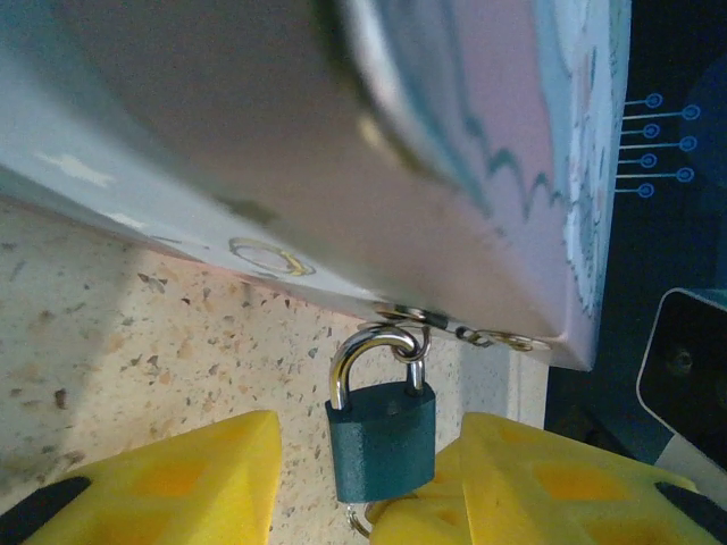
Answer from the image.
(1) Compared with the small blue-grey metal padlock located at <382, 437>, is the surface at <468, 395> closer to the camera? Write 1 for yes and 0 for no.
Solution: 0
(2) what is distance of the surface at <191, 404> to the camera
Measure in centimeters. Reply in plain English.
Solution: It's about 10.1 centimetres away.
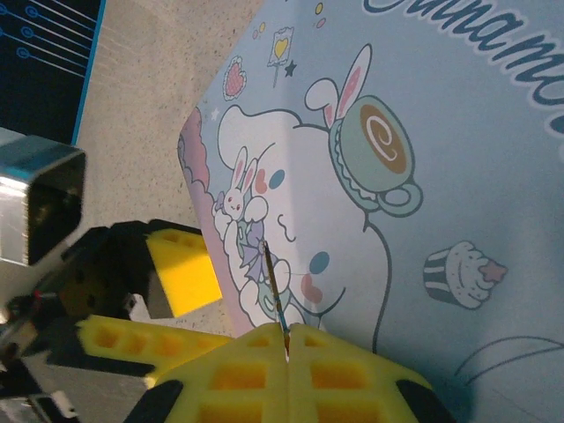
(3) Compared with the key located at <274, 286>, is the cartoon-printed tin located at <415, 176> closer to the camera? Write 1 for yes and 0 for no.
Solution: 1
(4) what is distance of the surface at <51, 341> to the camera
Measure in centimeters. Reply in plain English.
Solution: It's about 12.8 centimetres away.
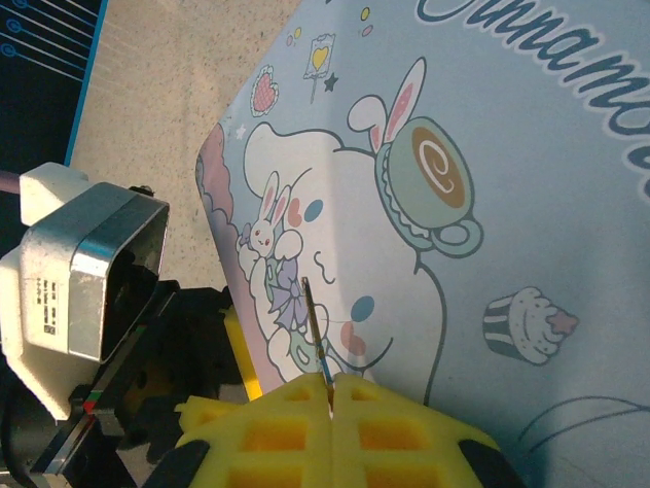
(5) Compared with the key located at <318, 341>, is the surface at <302, 386> closer to the camera? Write 1 for yes and 0 for no.
Solution: 1
(6) what is distance of the surface at <29, 426> to the camera
Measure in centimeters. Reply in plain English.
Solution: It's about 14.7 centimetres away.
